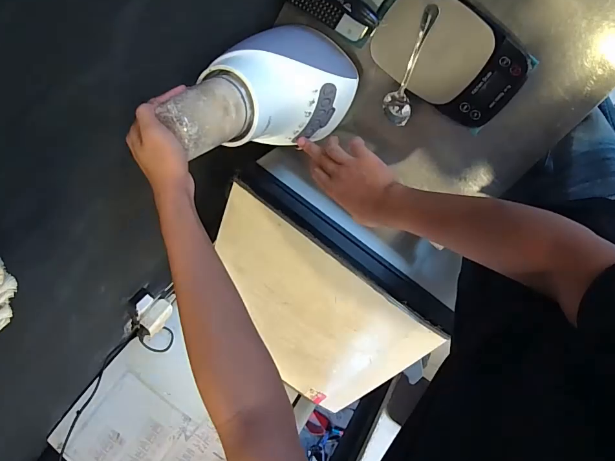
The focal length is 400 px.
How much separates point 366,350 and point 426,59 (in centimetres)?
58.7

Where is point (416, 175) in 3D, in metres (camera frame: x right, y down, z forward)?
(0.173, -0.089, 0.618)

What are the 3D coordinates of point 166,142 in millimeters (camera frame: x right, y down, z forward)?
(-152, -94, 400)

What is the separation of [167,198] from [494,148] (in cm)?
43.8

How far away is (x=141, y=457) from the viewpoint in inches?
32.34

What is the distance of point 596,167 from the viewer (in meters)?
0.427

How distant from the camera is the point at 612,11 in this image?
333 millimetres

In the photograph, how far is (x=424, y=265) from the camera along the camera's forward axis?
2.416 ft

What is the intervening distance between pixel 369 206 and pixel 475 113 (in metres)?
0.200

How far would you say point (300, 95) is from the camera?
524 mm

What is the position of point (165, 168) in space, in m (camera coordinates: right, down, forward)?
(-0.151, -0.066, 0.399)

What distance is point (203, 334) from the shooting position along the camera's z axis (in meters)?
0.353

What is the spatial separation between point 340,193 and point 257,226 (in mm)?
265

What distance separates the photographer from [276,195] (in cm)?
72.8

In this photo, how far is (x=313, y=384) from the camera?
3.341 ft

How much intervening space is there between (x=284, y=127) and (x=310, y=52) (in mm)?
115

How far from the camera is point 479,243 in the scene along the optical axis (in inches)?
13.93

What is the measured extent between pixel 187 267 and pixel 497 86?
0.437 meters
